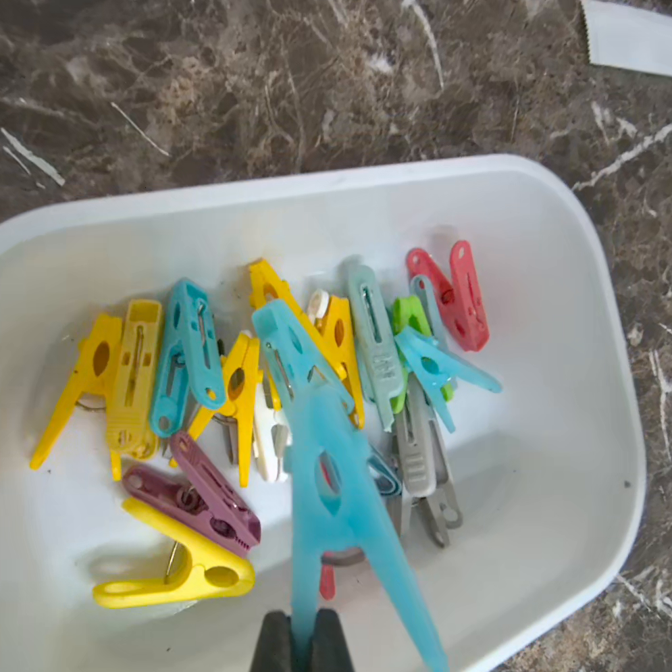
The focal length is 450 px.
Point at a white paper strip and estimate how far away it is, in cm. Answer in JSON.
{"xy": [635, 38], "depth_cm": 30.7}
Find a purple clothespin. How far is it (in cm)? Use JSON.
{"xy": [202, 500], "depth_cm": 17.6}
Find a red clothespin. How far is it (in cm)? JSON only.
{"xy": [459, 294], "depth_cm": 21.2}
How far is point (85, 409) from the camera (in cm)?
16.4
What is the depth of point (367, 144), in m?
0.225
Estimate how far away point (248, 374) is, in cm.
16.5
